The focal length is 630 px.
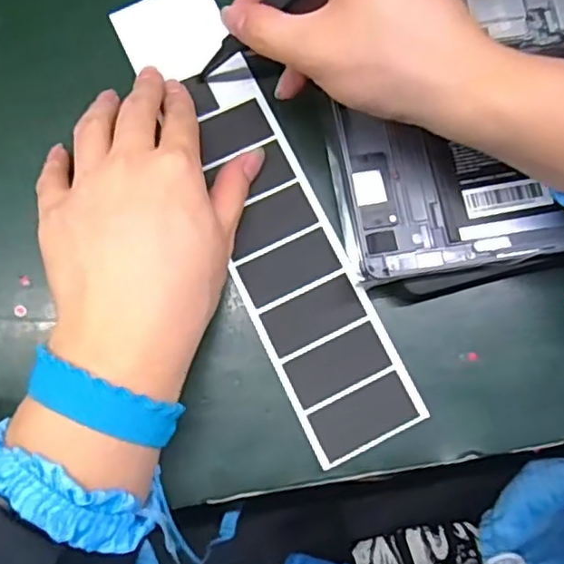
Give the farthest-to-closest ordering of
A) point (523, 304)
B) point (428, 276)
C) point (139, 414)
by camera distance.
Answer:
point (523, 304) → point (428, 276) → point (139, 414)

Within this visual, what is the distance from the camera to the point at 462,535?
0.401 metres

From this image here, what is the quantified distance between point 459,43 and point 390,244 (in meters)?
0.098

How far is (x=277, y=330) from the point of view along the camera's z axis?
0.321 m

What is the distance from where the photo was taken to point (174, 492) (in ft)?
1.017

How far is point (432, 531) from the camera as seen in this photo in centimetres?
41.2

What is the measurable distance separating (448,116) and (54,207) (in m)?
0.176

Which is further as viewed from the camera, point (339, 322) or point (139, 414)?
point (339, 322)

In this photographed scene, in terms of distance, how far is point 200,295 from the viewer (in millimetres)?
272

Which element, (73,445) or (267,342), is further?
(267,342)

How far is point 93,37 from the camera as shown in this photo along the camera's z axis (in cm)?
34.2

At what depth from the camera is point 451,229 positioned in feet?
1.012

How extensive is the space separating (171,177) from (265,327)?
0.094m

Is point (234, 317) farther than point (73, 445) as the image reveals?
Yes

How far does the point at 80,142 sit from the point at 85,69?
0.074 metres

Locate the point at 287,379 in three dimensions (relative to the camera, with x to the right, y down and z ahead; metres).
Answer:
(0.003, 0.047, 0.317)

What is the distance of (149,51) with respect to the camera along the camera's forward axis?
340 mm

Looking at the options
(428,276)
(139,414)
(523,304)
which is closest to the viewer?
(139,414)

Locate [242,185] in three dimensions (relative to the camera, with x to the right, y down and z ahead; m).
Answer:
(-0.020, -0.049, 0.316)

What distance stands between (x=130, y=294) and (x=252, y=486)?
4.62 inches

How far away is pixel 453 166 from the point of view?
0.311m

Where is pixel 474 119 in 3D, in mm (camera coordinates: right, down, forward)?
(78, -66, 253)

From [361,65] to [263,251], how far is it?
0.112 meters
